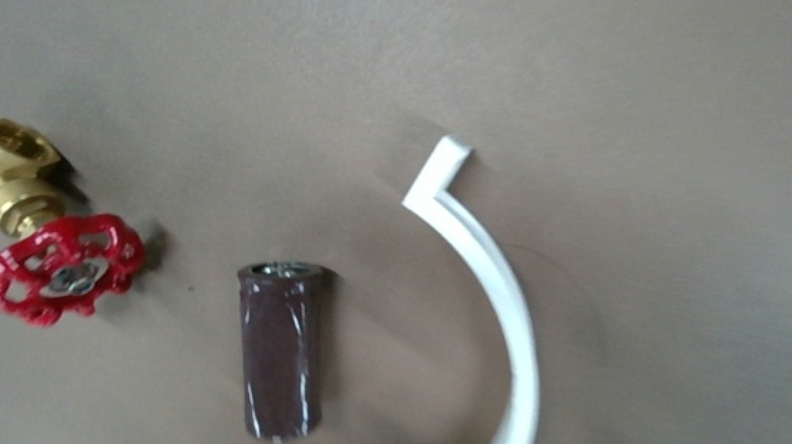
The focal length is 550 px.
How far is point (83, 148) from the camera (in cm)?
21.7
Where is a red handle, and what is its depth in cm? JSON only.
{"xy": [44, 236], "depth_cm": 17.9}
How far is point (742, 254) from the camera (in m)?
0.19
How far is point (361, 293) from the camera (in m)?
0.21
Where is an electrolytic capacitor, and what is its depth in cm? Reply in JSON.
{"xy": [281, 352], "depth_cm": 19.6}
